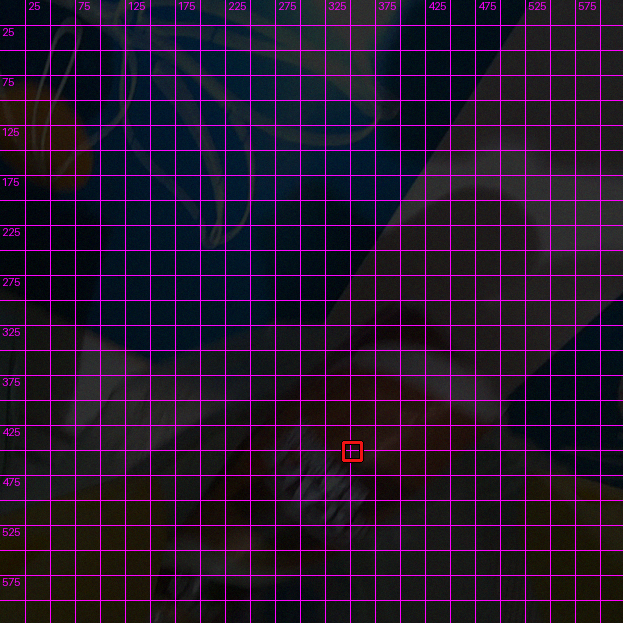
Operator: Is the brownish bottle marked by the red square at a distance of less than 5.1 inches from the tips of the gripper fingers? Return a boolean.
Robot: True
